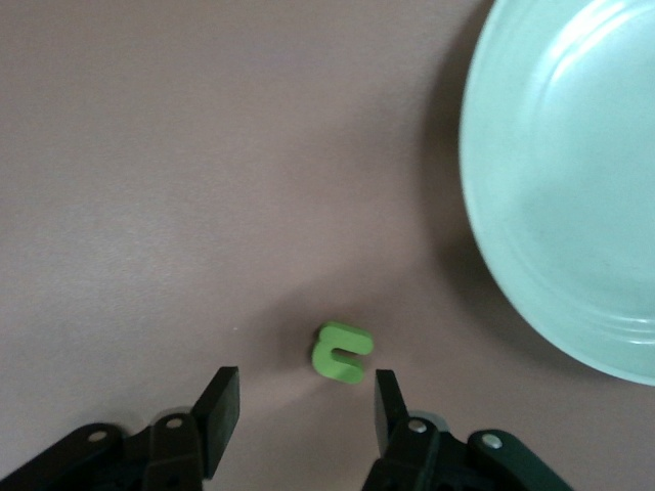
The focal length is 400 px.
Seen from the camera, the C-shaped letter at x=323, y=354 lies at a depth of 177 mm.
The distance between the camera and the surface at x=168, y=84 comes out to 165 mm.
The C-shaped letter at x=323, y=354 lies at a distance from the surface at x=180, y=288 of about 71 mm.
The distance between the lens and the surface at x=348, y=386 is 186 mm.
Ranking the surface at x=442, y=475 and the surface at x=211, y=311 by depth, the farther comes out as the surface at x=211, y=311.
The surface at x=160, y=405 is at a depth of 186 mm.
